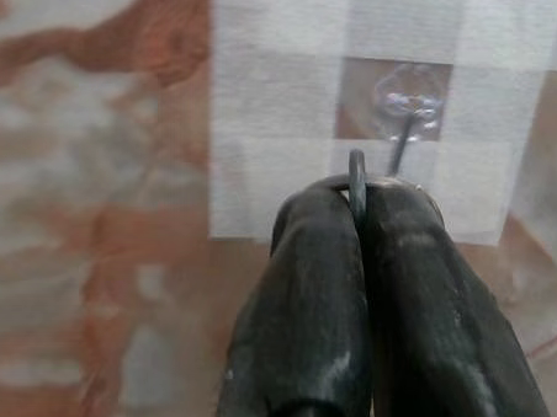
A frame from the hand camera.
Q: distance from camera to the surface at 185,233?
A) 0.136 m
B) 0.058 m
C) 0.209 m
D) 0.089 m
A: A
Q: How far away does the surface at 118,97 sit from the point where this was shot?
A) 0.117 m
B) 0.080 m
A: A
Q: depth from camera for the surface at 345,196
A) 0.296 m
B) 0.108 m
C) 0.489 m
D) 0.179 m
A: B
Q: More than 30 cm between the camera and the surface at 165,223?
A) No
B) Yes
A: A
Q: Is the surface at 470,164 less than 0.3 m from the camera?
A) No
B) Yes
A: B
